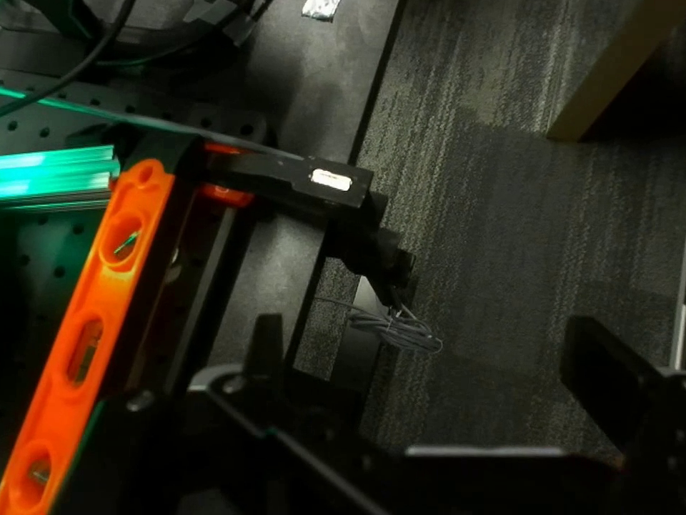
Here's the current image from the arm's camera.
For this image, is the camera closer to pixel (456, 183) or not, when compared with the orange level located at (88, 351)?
Nope.
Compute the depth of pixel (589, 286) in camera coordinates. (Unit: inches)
About 36.1 inches.
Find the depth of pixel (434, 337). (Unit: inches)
That's 26.6 inches.
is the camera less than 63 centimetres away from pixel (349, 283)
Nope.
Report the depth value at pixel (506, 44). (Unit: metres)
1.082 metres from the camera.
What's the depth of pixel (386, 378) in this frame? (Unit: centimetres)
94.0 centimetres, roughly.
